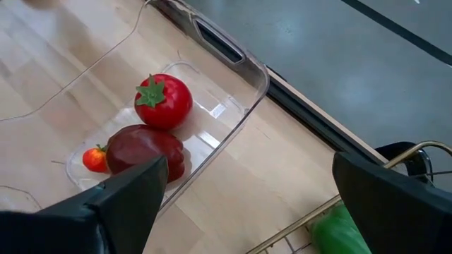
<question>If I tell you to grab whichever is farther left in the image, which do you take, the green pepper at (x=337, y=239) or the red tomato-like fruit at (x=164, y=99)?</question>
<answer>the red tomato-like fruit</answer>
<question>With y measured upward from the image's bottom edge, which of the green pepper at (x=337, y=239) or the tomato at (x=94, y=161) comes first when sorting by y ascending?</question>
<answer>the green pepper</answer>
<question>With 12 o'clock as straight ahead, which is closer to the direction of the green pepper at (x=337, y=239) for a viewer at the camera looking where it looks: 3 o'clock or 9 o'clock?</question>
<answer>3 o'clock</answer>
<question>The gripper is over the red tomato-like fruit at (x=164, y=99) and must go to the tomato at (x=94, y=161). Which way across the image should it move, right or left?</question>
<answer>left</answer>
